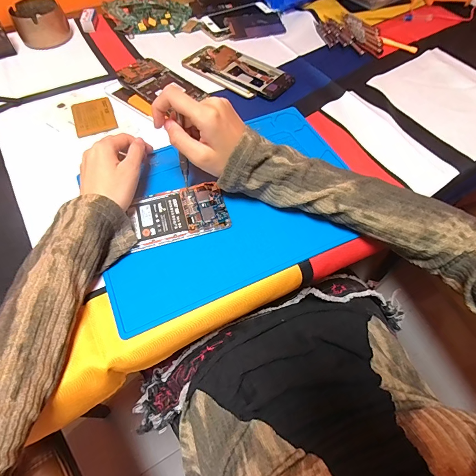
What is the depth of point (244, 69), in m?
0.504
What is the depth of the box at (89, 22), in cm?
58.7
